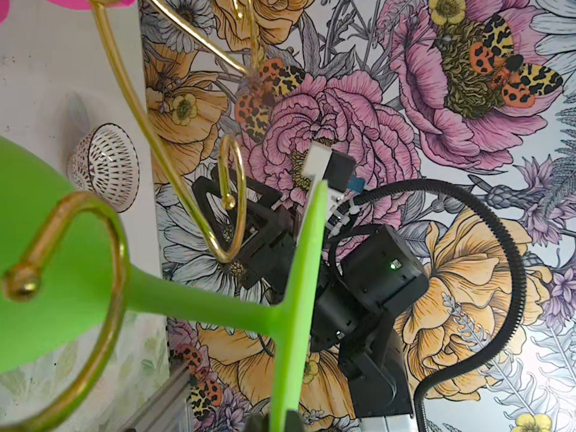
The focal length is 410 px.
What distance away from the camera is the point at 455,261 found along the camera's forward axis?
75.1cm

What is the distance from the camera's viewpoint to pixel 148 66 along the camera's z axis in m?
0.83

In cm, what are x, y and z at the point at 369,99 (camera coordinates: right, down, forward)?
(14.7, -20.2, 75.3)

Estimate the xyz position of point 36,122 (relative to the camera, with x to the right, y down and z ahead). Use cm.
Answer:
(-31.1, -10.9, 49.1)

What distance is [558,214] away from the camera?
2.335 ft

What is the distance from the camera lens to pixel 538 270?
726mm

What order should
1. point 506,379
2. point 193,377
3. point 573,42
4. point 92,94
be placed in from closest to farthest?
point 92,94
point 573,42
point 506,379
point 193,377

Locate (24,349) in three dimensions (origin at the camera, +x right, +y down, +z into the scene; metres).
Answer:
(-0.071, 0.033, 0.109)

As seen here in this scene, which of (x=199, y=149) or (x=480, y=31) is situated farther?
(x=199, y=149)

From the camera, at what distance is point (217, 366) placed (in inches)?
33.57

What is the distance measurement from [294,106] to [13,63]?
0.46m

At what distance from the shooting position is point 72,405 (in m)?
0.08

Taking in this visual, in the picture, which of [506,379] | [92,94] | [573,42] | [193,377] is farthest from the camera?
[193,377]

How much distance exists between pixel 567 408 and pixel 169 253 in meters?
0.78

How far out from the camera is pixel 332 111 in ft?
2.52

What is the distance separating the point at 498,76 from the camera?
2.327 ft

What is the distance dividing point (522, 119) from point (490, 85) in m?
0.07

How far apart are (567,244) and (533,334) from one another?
6.19 inches

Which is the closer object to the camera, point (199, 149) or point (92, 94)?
point (92, 94)

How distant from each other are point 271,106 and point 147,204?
0.953 feet

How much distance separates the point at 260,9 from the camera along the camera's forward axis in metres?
0.78

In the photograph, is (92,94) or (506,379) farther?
(506,379)

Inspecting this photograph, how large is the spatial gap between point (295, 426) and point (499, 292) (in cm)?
75.7
